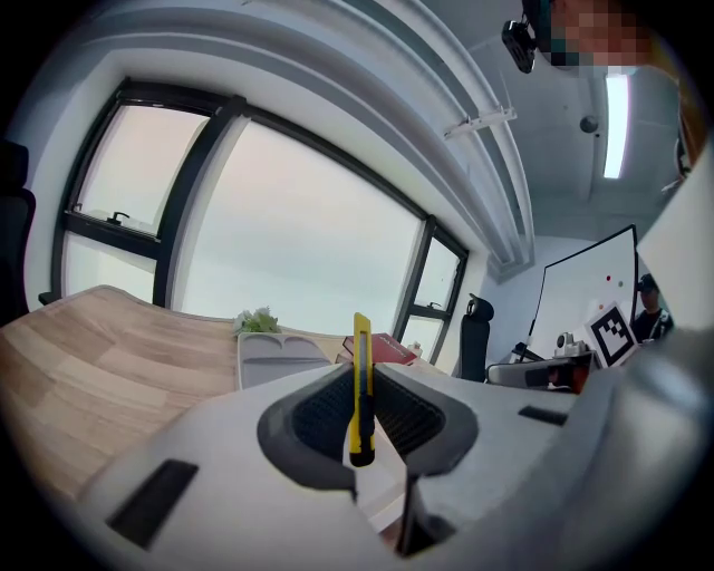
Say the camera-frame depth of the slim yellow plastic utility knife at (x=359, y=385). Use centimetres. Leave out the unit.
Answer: 10.3
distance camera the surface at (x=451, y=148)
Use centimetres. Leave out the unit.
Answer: 81.8
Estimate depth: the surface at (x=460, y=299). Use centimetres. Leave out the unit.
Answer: 189.4
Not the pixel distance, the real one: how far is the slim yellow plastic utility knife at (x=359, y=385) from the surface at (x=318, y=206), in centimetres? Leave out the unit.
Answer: 102.2
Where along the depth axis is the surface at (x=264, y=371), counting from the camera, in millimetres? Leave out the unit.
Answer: 255
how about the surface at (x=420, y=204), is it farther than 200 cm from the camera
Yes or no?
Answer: no
